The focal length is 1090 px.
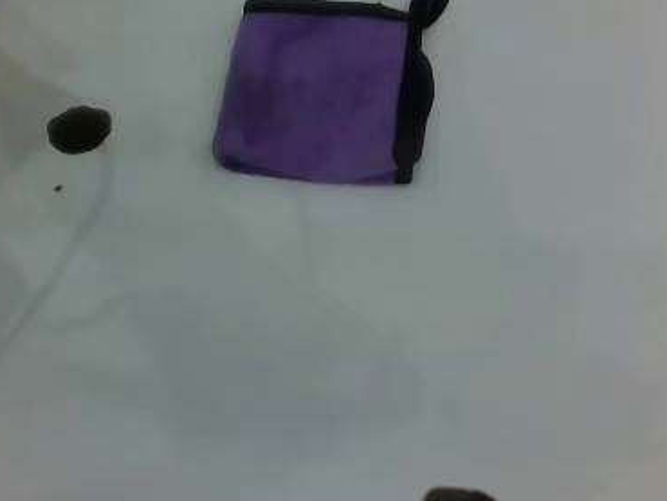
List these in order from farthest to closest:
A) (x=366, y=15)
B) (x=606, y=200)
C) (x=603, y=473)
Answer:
(x=366, y=15)
(x=606, y=200)
(x=603, y=473)

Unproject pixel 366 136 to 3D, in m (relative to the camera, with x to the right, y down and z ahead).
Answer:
(0.018, -0.061, 0.588)

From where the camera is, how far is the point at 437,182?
0.579 meters

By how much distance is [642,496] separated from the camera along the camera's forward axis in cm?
48.9

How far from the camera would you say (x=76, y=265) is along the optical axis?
1.809 ft

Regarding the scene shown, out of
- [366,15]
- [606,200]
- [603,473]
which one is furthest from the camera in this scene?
[366,15]

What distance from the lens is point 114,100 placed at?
611 mm

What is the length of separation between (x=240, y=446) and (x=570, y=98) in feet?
0.869

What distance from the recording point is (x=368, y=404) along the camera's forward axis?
1.676 feet

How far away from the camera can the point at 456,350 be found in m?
0.526

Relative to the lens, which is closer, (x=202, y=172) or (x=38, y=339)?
(x=38, y=339)

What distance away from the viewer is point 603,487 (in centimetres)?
49.1

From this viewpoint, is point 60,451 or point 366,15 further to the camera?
point 366,15

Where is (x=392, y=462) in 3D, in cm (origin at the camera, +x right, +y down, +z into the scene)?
(2.6, 9.5, 49.6)

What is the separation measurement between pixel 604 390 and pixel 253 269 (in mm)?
175

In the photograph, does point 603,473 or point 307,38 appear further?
point 307,38

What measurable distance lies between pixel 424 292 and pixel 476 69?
0.148 metres

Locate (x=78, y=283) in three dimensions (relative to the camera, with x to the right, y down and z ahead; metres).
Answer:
(-0.129, 0.017, 0.546)

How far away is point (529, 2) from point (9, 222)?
1.048 feet

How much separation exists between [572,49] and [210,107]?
0.667 feet

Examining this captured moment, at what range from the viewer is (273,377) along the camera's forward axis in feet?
1.700

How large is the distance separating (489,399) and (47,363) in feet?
0.689

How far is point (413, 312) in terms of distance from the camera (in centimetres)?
53.8
